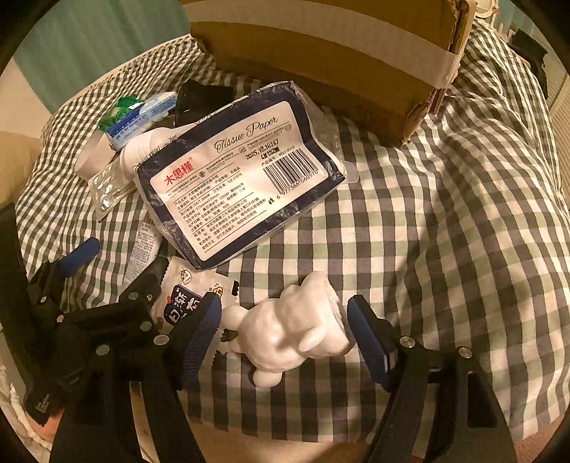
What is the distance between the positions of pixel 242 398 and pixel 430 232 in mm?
168

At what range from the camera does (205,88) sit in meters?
0.17

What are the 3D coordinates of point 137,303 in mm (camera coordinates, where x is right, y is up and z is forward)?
(-80, -35, 97)

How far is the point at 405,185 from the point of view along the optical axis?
0.14 meters

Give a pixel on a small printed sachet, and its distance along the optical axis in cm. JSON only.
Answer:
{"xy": [185, 303], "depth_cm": 13.4}

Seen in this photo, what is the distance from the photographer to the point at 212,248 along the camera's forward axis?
137mm

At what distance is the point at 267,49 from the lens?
14.3 centimetres

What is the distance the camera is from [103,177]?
0.597 feet

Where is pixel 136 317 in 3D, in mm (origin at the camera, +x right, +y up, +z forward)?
(-79, -42, 92)

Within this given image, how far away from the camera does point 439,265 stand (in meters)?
0.10

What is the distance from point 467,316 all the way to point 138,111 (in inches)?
10.84

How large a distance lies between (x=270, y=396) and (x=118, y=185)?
239mm

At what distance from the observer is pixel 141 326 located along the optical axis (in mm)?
88

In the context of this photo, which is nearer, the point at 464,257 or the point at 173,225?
the point at 464,257

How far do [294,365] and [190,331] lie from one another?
5.6cm

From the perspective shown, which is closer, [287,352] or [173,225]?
[287,352]

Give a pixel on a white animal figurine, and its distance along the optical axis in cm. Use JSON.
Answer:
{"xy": [295, 331], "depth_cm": 9.7}

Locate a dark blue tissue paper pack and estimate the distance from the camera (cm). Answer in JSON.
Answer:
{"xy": [242, 171], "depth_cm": 13.8}

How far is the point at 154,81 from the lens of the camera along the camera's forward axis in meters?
0.25
